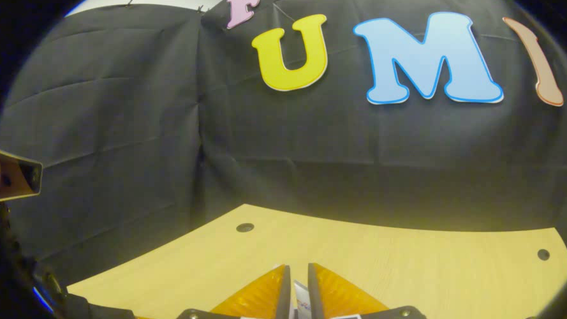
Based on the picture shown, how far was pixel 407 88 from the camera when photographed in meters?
0.408

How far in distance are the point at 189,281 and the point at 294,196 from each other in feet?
1.548

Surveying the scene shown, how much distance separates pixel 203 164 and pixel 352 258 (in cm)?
78.8

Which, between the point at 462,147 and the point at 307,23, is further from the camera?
the point at 307,23

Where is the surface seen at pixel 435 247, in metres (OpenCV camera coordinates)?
(0.341, 0.216, 0.325)

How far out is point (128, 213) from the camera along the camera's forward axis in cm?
78.0

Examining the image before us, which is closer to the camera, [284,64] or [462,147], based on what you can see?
[462,147]

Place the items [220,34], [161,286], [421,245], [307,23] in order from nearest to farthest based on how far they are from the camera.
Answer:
[161,286], [421,245], [307,23], [220,34]

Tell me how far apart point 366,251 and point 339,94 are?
0.474 m

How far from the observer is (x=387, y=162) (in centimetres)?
47.8

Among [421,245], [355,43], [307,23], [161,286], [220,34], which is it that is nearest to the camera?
[161,286]

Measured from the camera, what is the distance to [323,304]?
0.247ft

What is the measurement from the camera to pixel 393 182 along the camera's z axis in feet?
1.547

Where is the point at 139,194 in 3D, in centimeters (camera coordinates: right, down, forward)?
(-67.8, 16.2, 77.0)

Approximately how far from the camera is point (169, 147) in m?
0.779

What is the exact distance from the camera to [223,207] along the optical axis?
0.904 meters

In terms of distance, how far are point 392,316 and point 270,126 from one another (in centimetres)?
70.4

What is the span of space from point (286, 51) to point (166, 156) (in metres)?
0.656

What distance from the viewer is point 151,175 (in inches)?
30.01

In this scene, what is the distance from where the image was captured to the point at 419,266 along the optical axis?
0.283 metres

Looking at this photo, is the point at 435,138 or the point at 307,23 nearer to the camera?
the point at 435,138

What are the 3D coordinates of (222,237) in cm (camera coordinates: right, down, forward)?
(-18.1, 24.9, 53.3)

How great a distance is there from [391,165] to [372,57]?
13.35 inches
